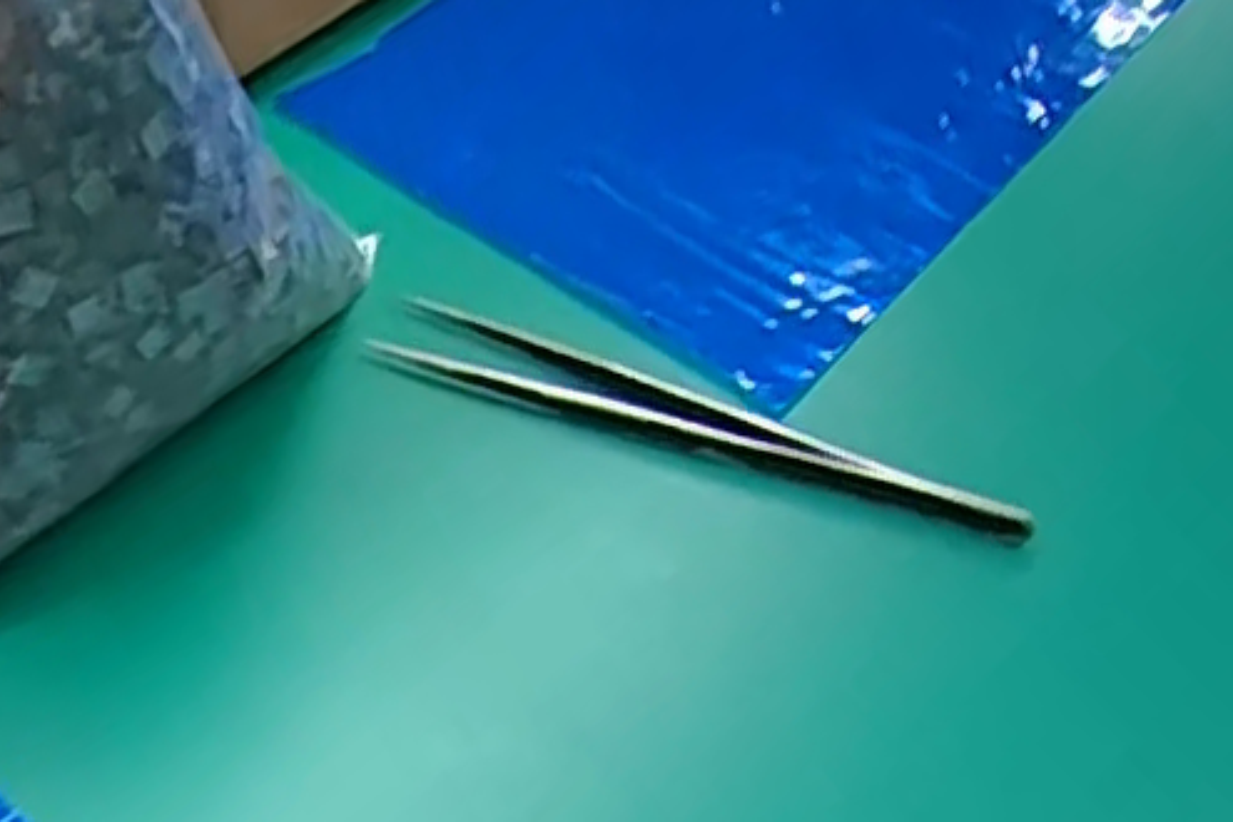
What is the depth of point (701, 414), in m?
0.286
